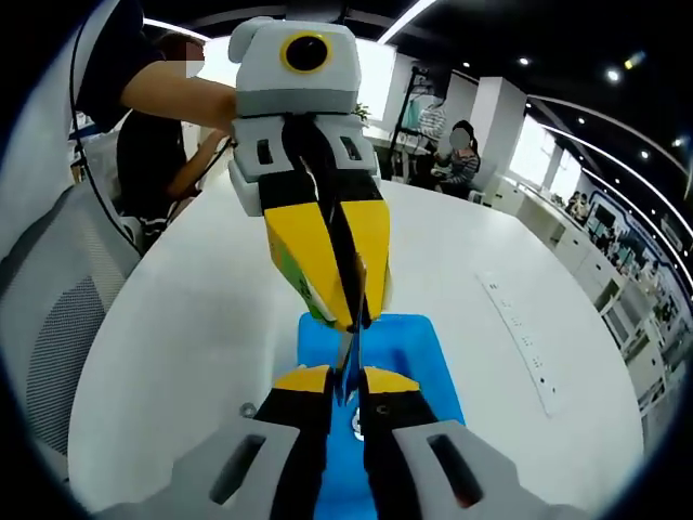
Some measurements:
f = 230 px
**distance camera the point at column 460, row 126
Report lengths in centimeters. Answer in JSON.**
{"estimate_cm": 165.0}

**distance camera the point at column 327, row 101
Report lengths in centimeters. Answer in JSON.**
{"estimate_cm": 11.5}

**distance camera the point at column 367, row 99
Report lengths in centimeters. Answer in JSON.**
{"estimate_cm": 333.3}

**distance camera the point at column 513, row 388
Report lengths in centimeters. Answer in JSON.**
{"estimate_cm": 20.2}

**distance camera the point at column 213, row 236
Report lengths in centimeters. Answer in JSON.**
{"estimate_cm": 31.7}

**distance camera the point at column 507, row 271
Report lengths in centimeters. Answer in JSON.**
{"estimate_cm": 42.4}

